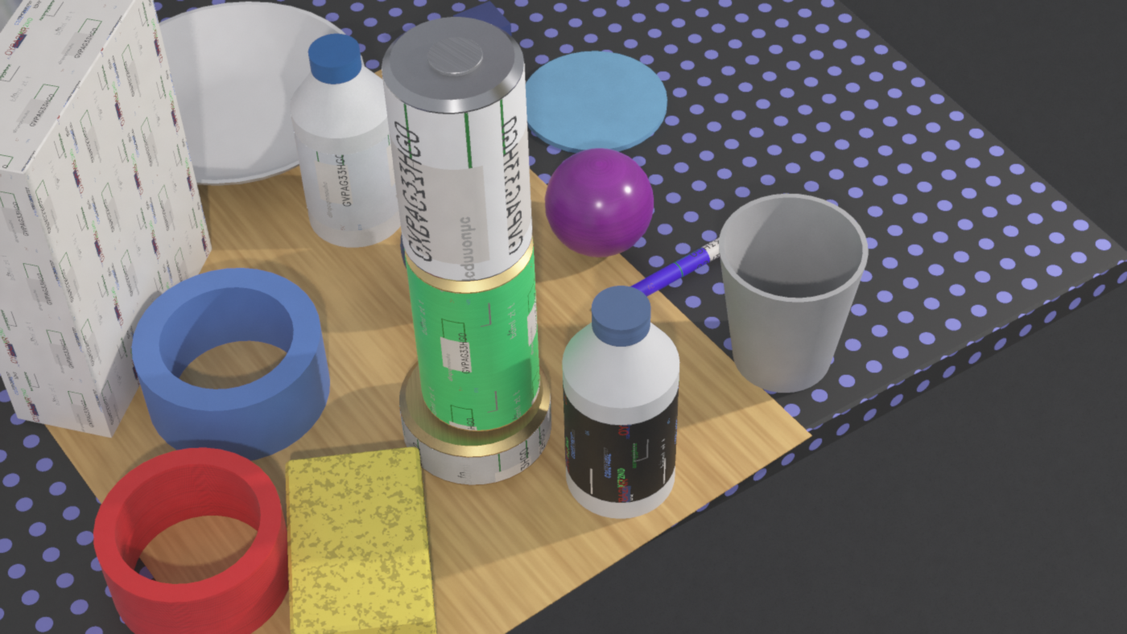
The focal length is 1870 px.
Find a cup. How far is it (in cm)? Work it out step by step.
Position in the image: (789, 265)
Edges: (786, 194), (811, 385)
Apparent size = √((811 - 786)² + (385 - 194)²) = 193 px
Physical size ≈ 11.2 cm
Depth = focal length · physical size / apparent size = 1870 · 11.2 / 193 = 108.5 cm
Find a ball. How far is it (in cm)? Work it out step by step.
Position in the image: (599, 202)
Edges: (599, 148), (599, 257)
Apparent size = 257 - 148 = 109 px
Physical size ≈ 6.5 cm
Depth = focal length · physical size / apparent size = 1870 · 6.5 / 109 = 111.5 cm
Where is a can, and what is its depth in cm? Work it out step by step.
Position in the image: (477, 345)
Edges: (416, 344), (537, 329)
Apparent size = √((537 - 416)² + (344 - 329)²) = 122 px
Physical size ≈ 6.4 cm
Depth = focal length · physical size / apparent size = 1870 · 6.4 / 122 = 98.1 cm
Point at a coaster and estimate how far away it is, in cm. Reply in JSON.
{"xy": [595, 101], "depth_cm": 125.1}
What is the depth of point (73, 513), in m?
1.043
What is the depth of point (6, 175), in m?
0.921
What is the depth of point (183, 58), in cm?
127.3
